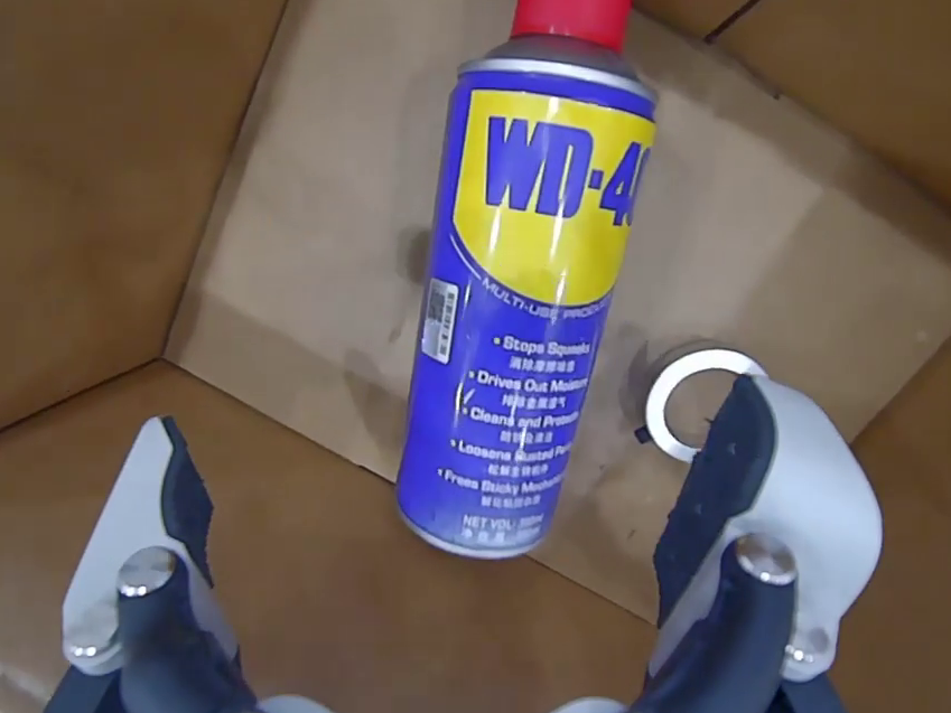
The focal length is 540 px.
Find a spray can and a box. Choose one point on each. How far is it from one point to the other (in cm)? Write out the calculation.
Spray can: pixel (549, 120), depth ~ 13.8 cm
Box: pixel (105, 124), depth ~ 14.7 cm
Offset across the image ~ 12.4 cm
Depth offset = 14.7 - 13.8 = 0.9 cm
Distance = sqrt(offset across the image**2 + depth offset**2) = sqrt(12.4**2 + 0.9**2) = 12.4 cm
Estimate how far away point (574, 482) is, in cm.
24.8
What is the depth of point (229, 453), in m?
0.218
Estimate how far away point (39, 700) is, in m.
0.119
